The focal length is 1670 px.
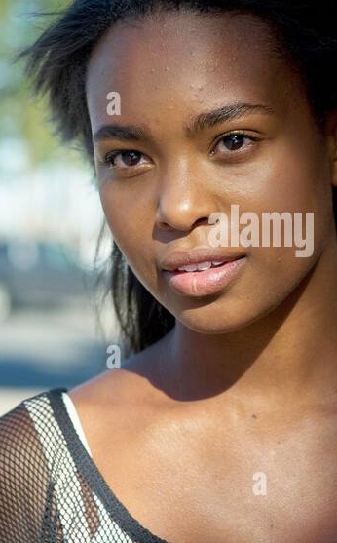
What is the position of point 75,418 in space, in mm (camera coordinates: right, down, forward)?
(-90, 142, 1624)

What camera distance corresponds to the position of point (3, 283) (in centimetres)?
3218

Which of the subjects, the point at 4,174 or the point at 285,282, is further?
the point at 4,174

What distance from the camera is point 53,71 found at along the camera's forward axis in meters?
1.78

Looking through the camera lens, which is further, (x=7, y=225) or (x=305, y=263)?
(x=7, y=225)

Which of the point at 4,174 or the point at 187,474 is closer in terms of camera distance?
the point at 187,474

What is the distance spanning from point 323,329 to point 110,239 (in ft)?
1.44

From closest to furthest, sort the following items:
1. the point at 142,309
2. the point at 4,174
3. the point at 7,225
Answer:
the point at 142,309
the point at 4,174
the point at 7,225

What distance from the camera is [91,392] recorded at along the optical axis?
1686mm

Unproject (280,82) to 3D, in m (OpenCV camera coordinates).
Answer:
(0.11, -0.18, 1.58)

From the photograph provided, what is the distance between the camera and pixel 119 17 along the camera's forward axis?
161 centimetres

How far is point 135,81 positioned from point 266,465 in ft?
1.27

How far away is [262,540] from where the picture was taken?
5.07 ft

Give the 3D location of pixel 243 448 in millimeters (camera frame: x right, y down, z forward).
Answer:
(74, 173, 1629)

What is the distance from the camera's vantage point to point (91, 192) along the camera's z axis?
9.02 feet

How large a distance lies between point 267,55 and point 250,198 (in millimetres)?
137

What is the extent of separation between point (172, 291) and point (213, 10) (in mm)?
268

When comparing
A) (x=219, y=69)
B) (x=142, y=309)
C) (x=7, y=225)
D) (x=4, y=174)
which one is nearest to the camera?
(x=219, y=69)

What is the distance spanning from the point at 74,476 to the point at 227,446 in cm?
16

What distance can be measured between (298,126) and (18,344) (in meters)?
24.3

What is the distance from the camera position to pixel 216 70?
60.9 inches

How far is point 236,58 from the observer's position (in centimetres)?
156

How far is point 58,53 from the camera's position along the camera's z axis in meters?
1.73
